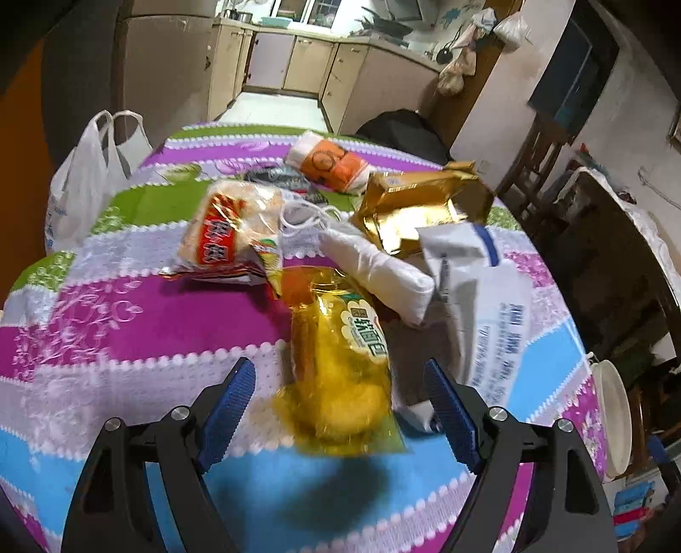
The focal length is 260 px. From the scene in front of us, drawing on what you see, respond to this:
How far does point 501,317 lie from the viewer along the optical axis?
0.383 ft

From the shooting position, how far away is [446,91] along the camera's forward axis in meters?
1.019

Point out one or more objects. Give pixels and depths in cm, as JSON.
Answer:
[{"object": "rolled white bag", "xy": [379, 268], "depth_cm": 14.0}, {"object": "folded gold foil box", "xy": [422, 208], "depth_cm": 16.1}, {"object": "orange-and-white pack", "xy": [332, 163], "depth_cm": 23.8}, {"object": "crumpled white-and-blue printed bag", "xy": [490, 306], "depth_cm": 11.7}, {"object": "glossy yellow crinkled snack bag", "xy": [341, 370], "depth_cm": 10.9}]

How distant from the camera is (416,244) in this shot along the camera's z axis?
0.522 ft

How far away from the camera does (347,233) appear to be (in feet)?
0.496

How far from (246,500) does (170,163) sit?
1.009 feet

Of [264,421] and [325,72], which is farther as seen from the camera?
[325,72]

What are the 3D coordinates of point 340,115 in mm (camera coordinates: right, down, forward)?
(8, -1093, 1373)

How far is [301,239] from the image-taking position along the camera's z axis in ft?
0.659

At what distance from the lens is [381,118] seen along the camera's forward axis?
1155 millimetres

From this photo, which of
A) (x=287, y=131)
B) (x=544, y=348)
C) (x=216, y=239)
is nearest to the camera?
(x=216, y=239)

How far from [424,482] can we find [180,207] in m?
0.271

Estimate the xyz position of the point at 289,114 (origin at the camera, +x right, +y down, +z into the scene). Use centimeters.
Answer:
(-42.3, -148.6, 181.0)

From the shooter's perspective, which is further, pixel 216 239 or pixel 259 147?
pixel 259 147

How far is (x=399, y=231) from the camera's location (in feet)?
0.518

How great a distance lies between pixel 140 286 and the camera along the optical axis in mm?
137

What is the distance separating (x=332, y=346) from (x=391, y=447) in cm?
7.4

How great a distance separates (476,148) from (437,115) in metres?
0.302
